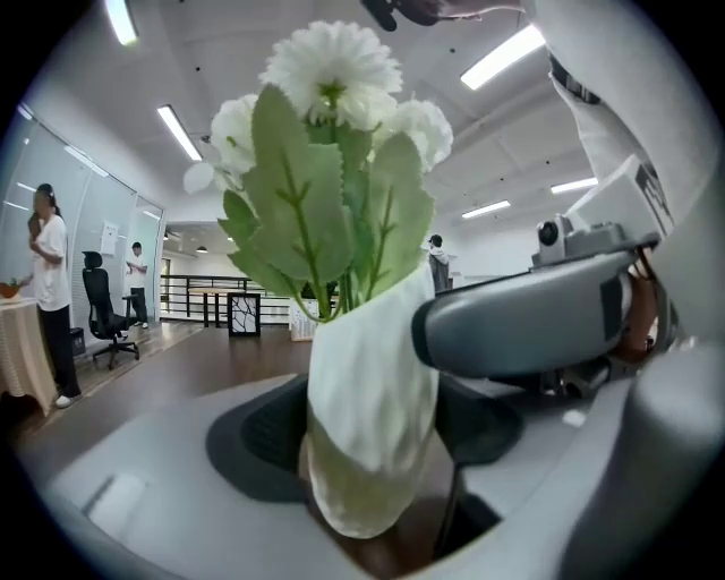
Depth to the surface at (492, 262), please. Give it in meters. 4.16 metres
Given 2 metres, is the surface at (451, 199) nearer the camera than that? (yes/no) no
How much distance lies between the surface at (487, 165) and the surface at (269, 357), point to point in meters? 4.15 metres
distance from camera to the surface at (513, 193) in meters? 2.89 metres
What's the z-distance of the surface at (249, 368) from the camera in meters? 0.32 metres
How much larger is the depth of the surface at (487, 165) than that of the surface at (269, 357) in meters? 2.04 metres
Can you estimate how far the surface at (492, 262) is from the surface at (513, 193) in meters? 1.93 metres
